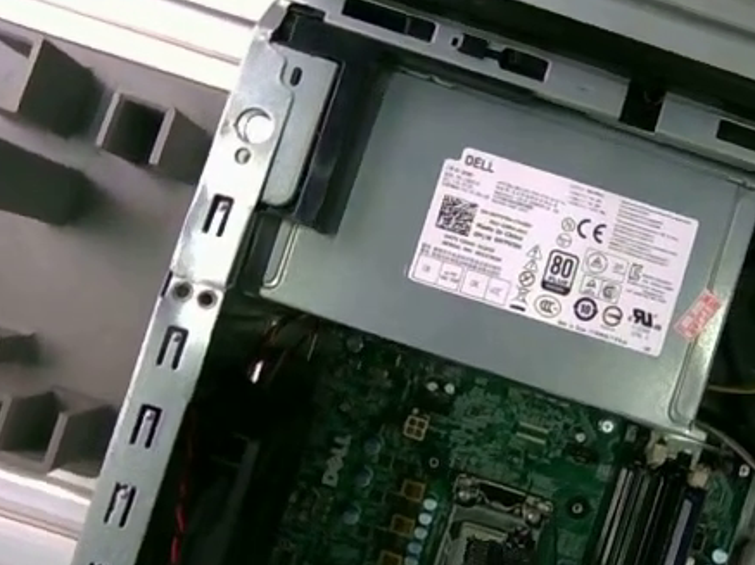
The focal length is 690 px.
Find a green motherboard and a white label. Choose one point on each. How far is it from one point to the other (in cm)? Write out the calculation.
Green motherboard: at (432, 457), depth ≈ 34.0 cm
White label: at (536, 244), depth ≈ 20.2 cm
Offset across the image ≈ 10.1 cm
Depth offset = 34.0 - 20.2 = 13.8 cm
Distance = sqrt(offset across the image^2 + depth offset^2) = sqrt(10.1^2 + 13.8^2) = 17.1 cm
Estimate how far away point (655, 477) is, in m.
0.330
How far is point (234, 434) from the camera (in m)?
0.203
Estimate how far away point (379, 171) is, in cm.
20.1
